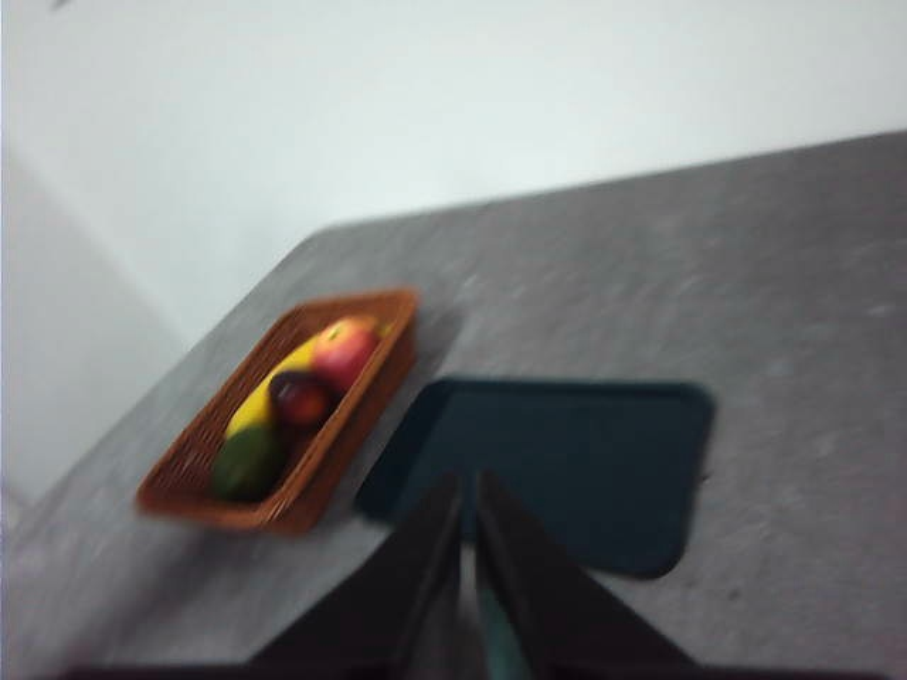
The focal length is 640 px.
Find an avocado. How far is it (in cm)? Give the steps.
Location: (250, 461)
Edges: (219, 451), (276, 479)
Size in the image = sqrt((276 - 219)^2 + (479 - 451)^2) = 64 px
Actual size ≈ 5.6 cm
Depth = focal length * actual size / size in the image = 640 * 5.6 / 64 = 56.0 cm
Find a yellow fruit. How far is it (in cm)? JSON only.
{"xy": [257, 411], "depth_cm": 62.7}
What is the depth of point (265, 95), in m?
0.922
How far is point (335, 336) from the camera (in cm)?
61.1
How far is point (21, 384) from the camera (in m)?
1.017
